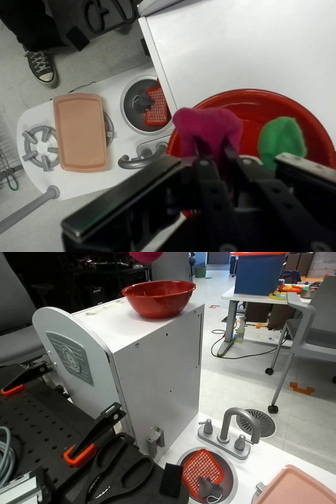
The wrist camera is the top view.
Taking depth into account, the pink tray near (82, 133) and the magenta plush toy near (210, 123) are 62 cm apart.
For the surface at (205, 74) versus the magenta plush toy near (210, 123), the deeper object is the surface at (205, 74).
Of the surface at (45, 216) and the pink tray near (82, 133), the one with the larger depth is the surface at (45, 216).
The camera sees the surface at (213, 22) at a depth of 29 cm.
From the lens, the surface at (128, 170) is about 75 cm away.
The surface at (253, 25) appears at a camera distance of 28 cm.
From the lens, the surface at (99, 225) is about 9 cm away.
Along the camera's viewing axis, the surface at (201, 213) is 9 cm out.
